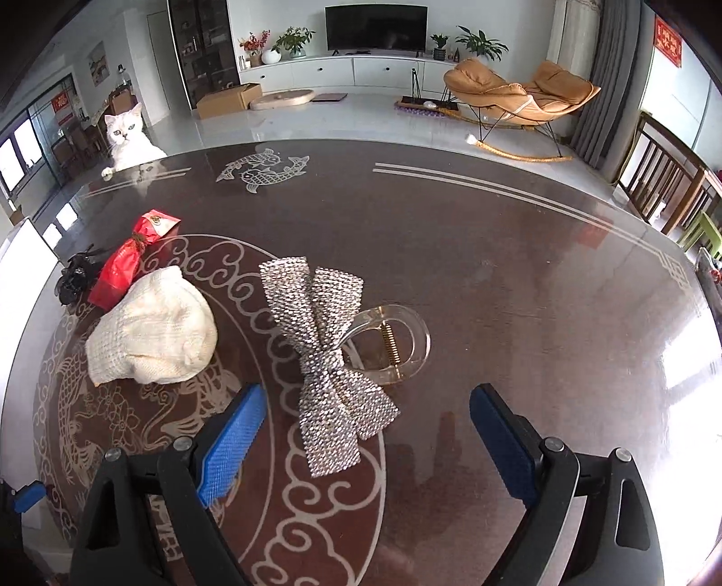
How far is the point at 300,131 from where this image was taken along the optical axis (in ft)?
4.884

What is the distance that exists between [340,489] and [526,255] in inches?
7.84

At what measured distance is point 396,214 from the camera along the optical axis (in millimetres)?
206

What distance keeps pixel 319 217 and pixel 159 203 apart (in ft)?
0.700

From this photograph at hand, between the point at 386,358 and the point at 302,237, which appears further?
the point at 302,237

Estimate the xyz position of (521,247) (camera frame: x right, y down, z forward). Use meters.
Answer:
(0.123, -0.049, 0.188)

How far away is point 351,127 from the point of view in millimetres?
1461

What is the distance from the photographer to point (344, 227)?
0.652 ft

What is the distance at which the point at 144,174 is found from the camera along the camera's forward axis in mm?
301

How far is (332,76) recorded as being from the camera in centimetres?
176.6

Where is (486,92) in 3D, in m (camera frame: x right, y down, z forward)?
(0.610, -1.087, 0.965)

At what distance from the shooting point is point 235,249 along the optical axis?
19.1cm

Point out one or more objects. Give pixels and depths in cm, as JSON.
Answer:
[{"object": "rhinestone bow hair clip", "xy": [327, 360], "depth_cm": 9.1}]

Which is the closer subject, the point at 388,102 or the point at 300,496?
the point at 300,496

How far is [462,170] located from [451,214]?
0.275 ft

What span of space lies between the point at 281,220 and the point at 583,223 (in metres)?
0.293

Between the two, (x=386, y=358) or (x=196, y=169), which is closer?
(x=386, y=358)

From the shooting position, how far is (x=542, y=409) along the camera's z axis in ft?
0.406
